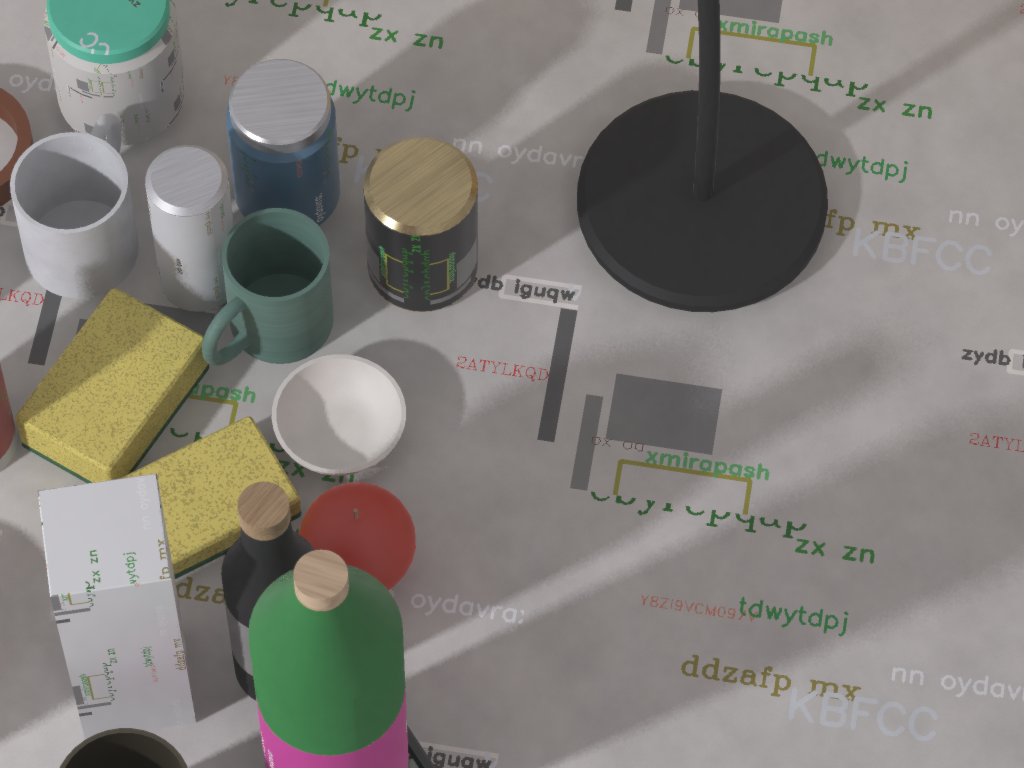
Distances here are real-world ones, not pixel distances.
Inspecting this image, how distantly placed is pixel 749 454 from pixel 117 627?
0.465 metres

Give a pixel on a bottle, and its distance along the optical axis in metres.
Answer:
[329, 668], 2.055 metres

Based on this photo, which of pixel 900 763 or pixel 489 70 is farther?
pixel 489 70

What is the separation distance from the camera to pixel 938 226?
8.160 ft

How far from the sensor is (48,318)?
2.448 meters

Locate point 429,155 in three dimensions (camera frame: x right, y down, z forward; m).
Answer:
(-0.053, -0.148, 2.381)

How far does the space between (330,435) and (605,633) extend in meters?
0.226

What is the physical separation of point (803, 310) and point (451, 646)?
33.9 cm

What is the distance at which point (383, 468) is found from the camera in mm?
2398

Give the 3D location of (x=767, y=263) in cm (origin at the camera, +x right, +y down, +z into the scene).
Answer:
(17.0, -8.0, 245.2)

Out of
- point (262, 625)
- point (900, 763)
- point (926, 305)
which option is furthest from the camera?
point (926, 305)

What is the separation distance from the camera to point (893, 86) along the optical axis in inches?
99.96

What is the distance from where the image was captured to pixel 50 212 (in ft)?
8.139

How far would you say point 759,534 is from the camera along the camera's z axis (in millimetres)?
2379

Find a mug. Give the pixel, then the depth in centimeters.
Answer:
(273, 289), 245.5 centimeters

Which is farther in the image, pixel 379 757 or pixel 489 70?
pixel 489 70

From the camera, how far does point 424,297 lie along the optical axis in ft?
7.974

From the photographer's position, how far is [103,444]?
2.359 metres

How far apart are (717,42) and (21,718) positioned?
61.1 cm
